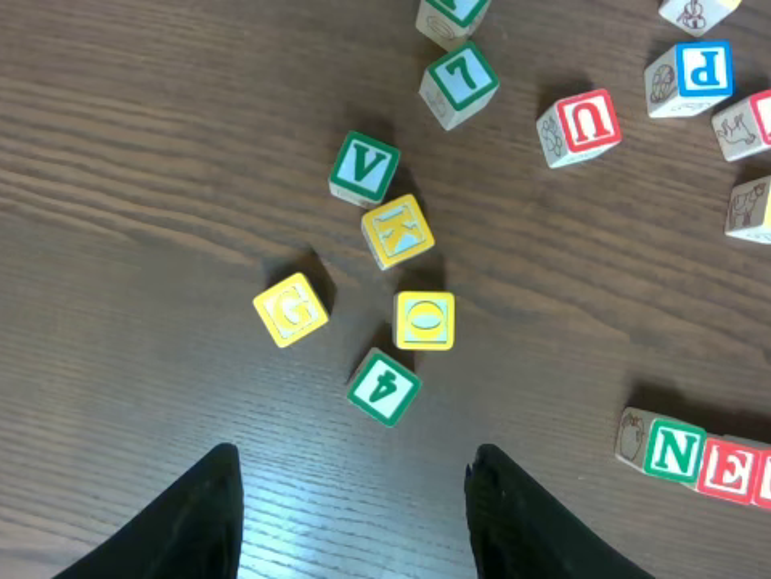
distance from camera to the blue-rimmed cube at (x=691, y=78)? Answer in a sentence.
Looking through the camera, the blue-rimmed cube at (x=691, y=78) is about 27.8 centimeters away.

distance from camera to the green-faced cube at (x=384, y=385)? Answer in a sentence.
Looking through the camera, the green-faced cube at (x=384, y=385) is about 27.1 centimeters away.

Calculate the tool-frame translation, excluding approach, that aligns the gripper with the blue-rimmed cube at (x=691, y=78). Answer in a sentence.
To aim the arm at the blue-rimmed cube at (x=691, y=78), jog it 18.4 centimeters to the right and 5.2 centimeters up.

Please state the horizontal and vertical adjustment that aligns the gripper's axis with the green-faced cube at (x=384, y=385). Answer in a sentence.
To center the green-faced cube at (x=384, y=385) on the tool axis, the gripper moves 1.8 centimeters to the right and 9.2 centimeters down.

